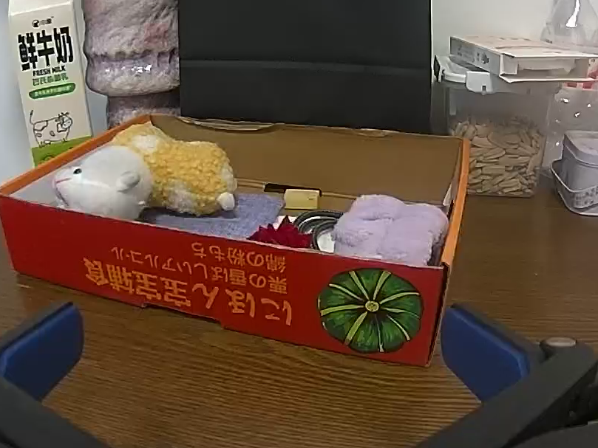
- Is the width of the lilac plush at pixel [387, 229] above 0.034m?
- Yes
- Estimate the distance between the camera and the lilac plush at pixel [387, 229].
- About 0.296m
